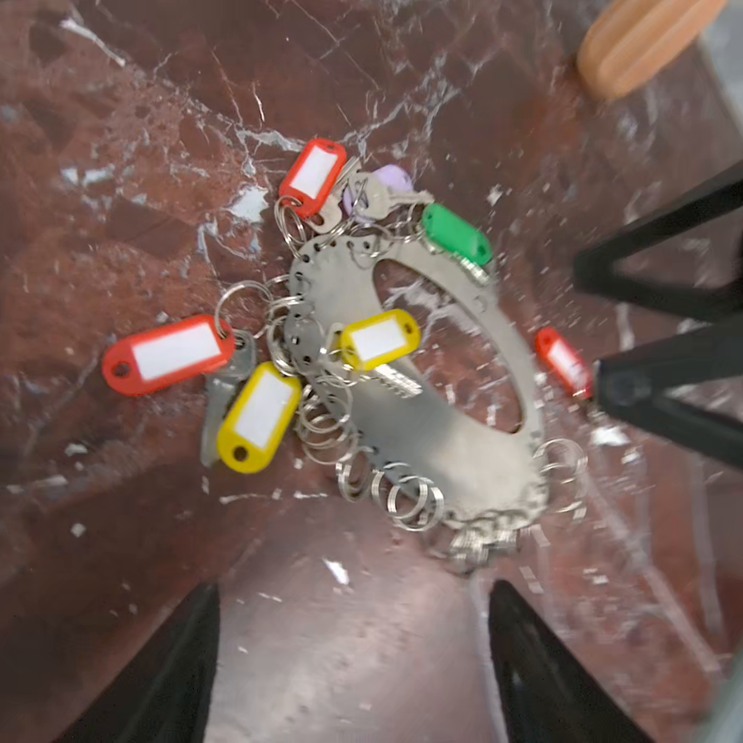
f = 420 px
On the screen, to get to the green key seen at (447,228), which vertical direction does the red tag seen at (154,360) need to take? Up
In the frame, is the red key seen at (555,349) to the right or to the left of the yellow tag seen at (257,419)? Right
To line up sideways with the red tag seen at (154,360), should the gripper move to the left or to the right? Left
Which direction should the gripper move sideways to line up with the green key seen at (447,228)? Right
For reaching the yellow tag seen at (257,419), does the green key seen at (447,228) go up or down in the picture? Down
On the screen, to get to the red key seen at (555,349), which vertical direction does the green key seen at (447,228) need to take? Down
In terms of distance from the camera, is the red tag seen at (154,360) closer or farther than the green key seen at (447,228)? Closer
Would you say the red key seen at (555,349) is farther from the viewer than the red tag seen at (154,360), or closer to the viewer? Farther
